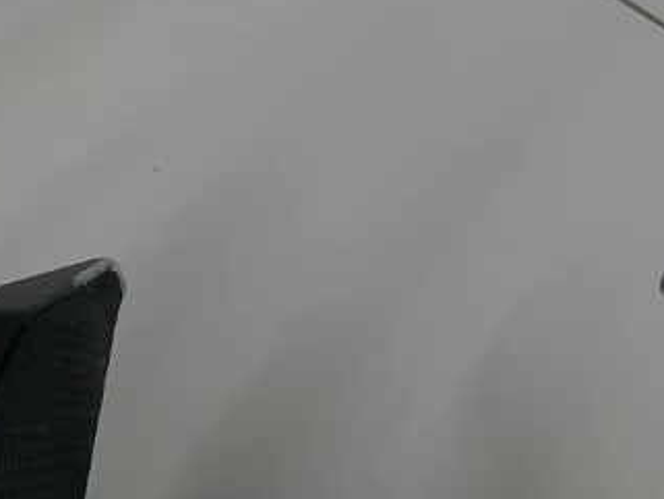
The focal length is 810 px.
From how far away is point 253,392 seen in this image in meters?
0.142

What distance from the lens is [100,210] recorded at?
0.159 meters

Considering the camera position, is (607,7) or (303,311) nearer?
(303,311)

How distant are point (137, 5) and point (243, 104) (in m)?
0.041

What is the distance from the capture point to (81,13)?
186mm

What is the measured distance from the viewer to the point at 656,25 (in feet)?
0.705

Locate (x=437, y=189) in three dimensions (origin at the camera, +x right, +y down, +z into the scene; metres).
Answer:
(0.023, -0.013, 0.173)

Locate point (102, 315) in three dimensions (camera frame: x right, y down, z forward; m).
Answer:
(-0.027, 0.008, 0.097)

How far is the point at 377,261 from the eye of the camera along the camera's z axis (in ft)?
0.533

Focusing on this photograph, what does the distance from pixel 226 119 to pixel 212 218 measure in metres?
0.025

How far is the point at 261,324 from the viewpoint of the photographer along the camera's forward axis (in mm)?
150

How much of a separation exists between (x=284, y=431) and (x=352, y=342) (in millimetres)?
21

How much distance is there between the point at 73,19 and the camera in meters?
0.185

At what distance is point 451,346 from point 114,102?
0.088m

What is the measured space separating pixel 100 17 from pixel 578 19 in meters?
0.122

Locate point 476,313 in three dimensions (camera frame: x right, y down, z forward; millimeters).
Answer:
(28, 12, 159)

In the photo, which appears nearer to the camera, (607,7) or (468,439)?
(468,439)

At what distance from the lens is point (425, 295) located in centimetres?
16.0

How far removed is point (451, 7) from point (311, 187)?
69mm

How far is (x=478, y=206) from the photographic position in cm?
17.2
